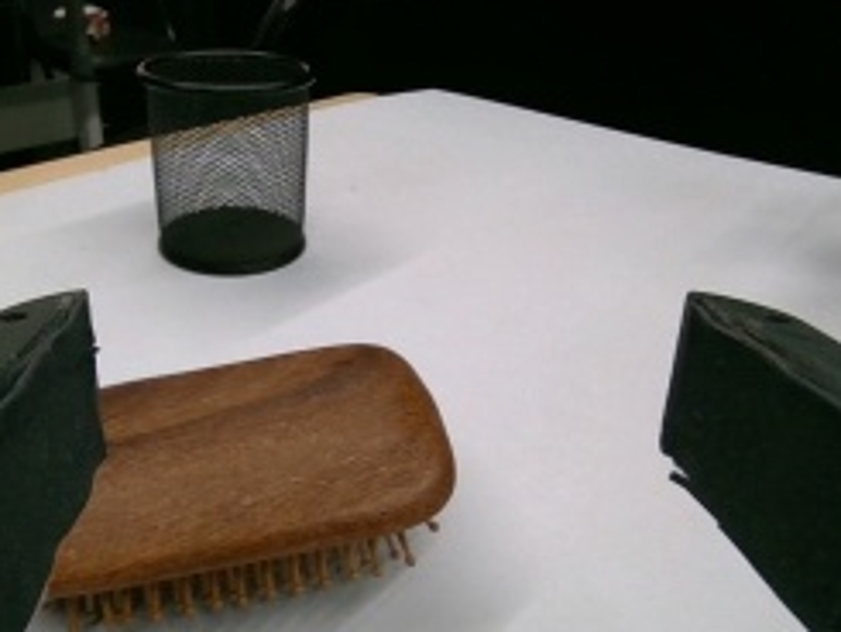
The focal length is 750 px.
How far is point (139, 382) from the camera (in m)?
0.236
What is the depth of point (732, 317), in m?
0.094
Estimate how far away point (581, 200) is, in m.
0.509
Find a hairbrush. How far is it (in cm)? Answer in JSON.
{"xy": [262, 465], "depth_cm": 20.0}
